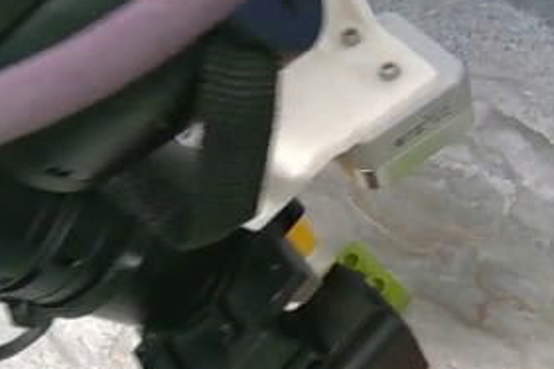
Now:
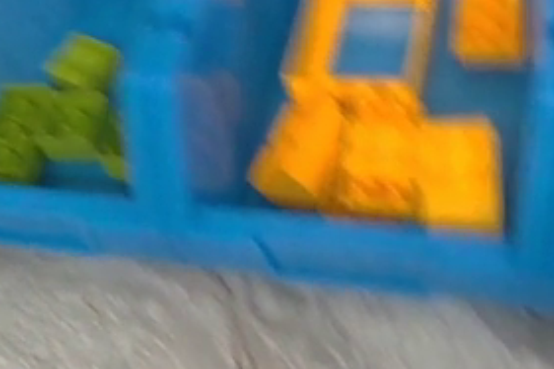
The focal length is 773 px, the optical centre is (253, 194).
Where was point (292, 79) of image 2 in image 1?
out of view
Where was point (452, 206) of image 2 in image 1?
out of view
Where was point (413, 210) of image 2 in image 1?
out of view
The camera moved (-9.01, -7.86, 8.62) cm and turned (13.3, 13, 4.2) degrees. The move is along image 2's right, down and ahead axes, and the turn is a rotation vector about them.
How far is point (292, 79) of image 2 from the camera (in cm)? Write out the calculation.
Match in image 1: out of view, so can't triangulate
Estimated depth ≈ 38.8 cm
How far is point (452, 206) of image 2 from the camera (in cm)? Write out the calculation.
Match in image 1: out of view, so can't triangulate
Estimated depth ≈ 32.0 cm
